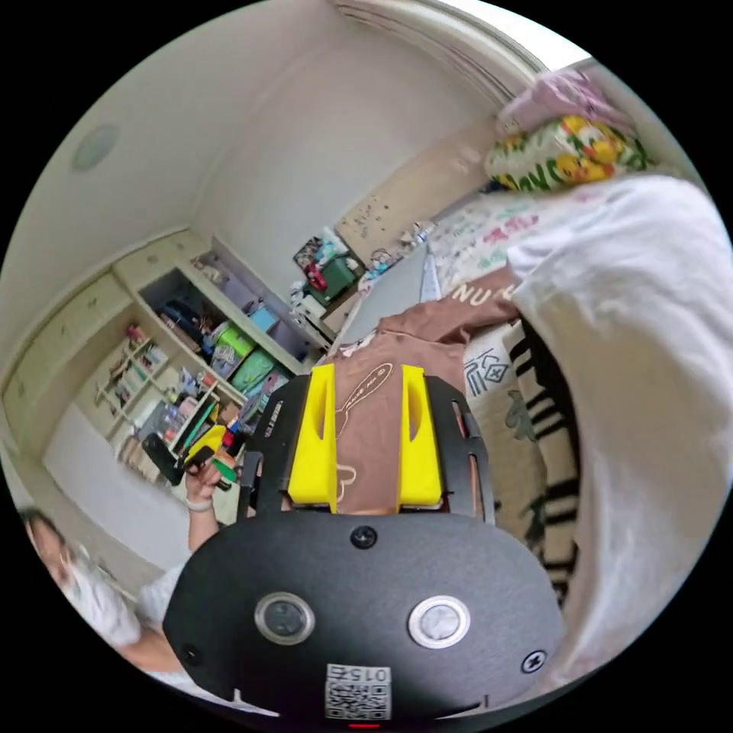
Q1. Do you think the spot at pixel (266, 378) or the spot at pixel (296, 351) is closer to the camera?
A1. the spot at pixel (266, 378)

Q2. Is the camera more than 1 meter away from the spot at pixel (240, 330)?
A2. yes

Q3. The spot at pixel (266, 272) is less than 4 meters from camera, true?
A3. yes

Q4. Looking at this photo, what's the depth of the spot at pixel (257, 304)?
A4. 2.65 meters

